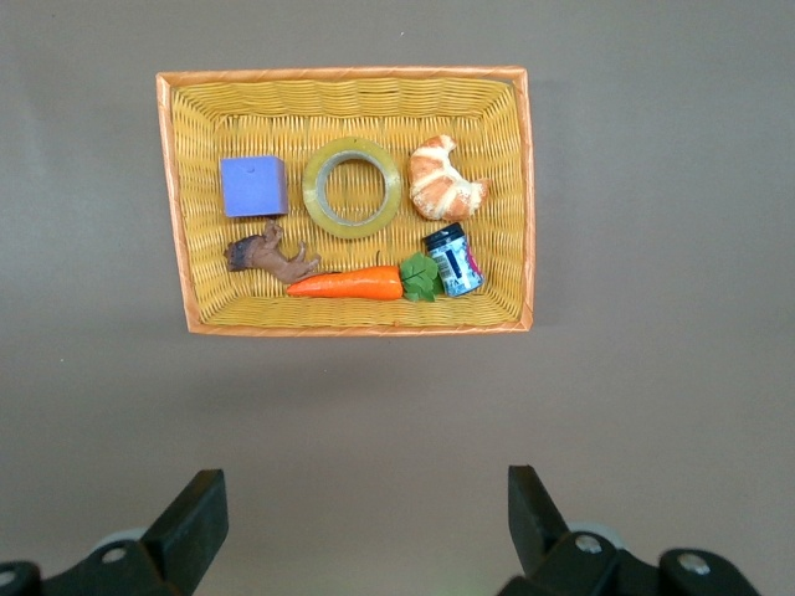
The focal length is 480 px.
How much should the hand move up or down, in its own frame, to line up with the tape at (x=352, y=148)?
A: 18.5 centimetres up
B: 18.5 centimetres down
Answer: A: 18.5 centimetres up
is the gripper right of the purple cube at (x=252, y=180)
A: No
B: Yes
Answer: B: Yes
Measure the sideways offset of the tape at (x=352, y=148) from the jaws.
A: 4.0 centimetres left
B: 4.0 centimetres right
Answer: A: 4.0 centimetres left
